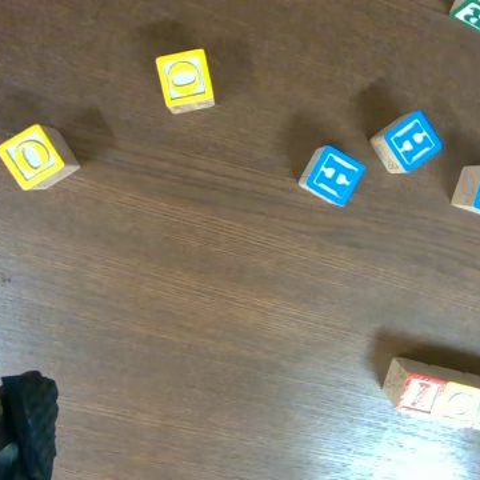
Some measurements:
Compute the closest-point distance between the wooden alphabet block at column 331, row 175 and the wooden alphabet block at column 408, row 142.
0.7 inches
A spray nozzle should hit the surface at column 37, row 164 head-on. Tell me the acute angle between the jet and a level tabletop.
89°
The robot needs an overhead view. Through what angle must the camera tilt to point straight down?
8°
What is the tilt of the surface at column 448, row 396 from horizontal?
2°
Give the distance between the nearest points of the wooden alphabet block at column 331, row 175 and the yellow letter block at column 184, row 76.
2.8 inches
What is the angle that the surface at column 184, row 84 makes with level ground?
2°
